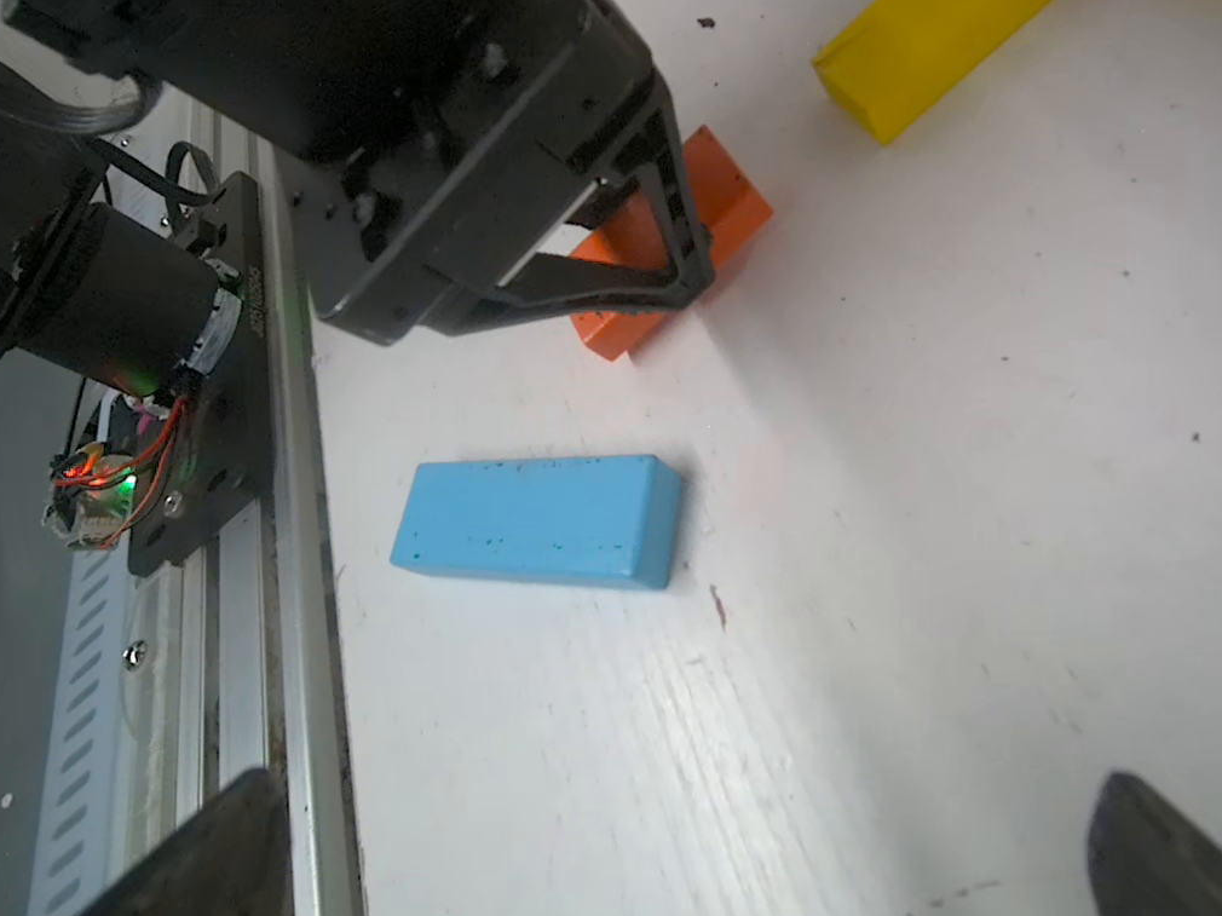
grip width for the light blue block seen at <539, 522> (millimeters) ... 30
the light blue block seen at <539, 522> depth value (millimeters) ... 213
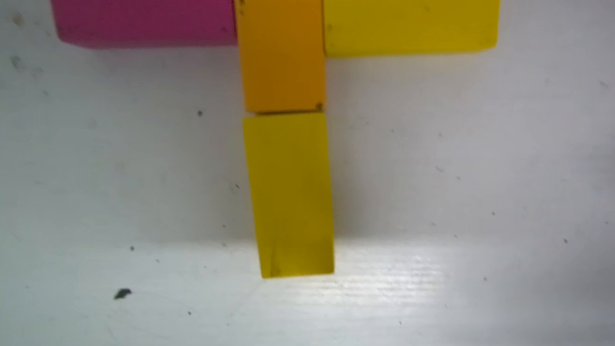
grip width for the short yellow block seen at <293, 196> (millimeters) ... 30
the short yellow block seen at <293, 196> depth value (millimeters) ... 121
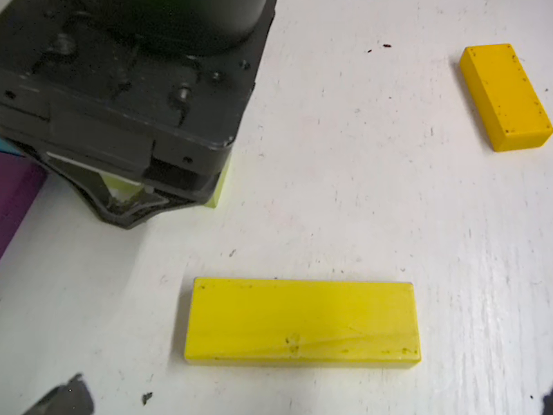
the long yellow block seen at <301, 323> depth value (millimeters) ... 182
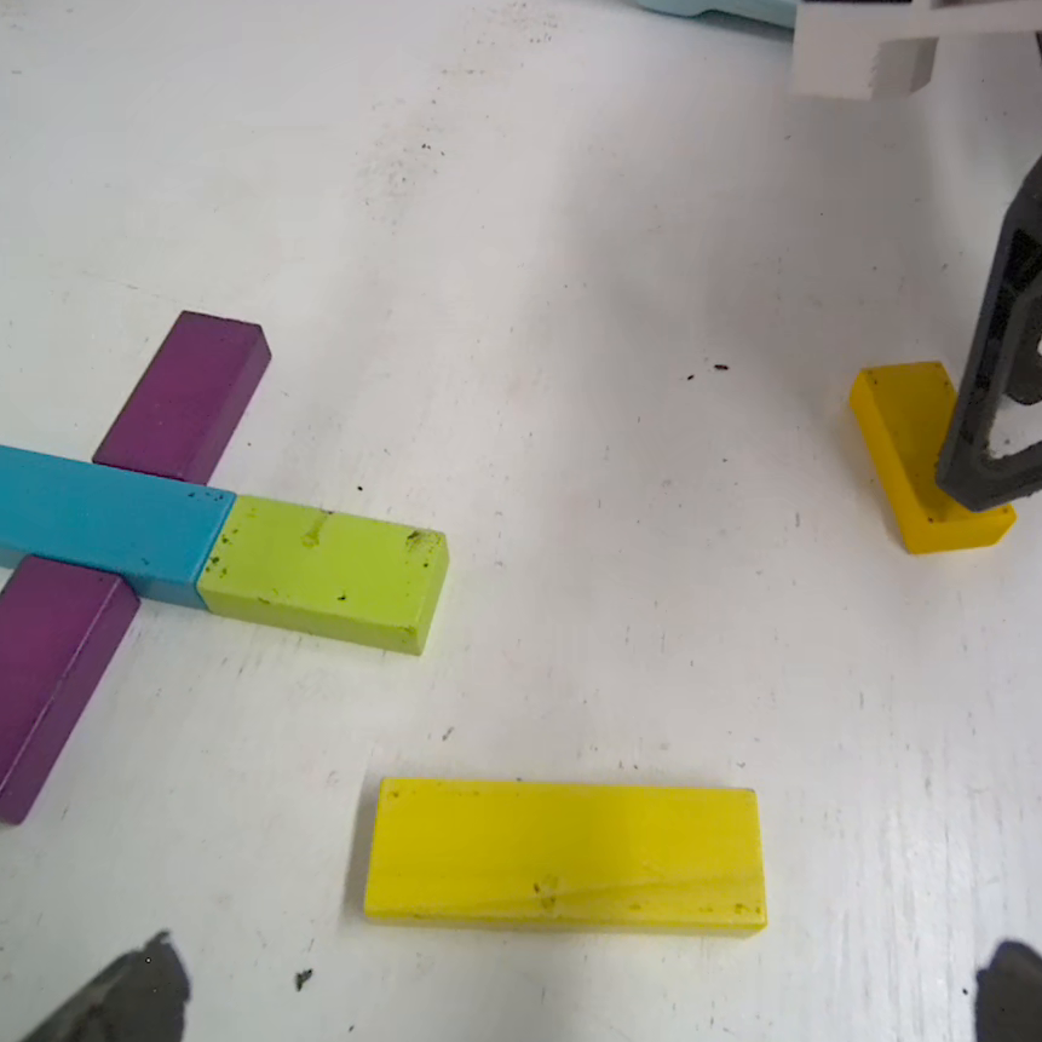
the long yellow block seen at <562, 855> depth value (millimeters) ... 187
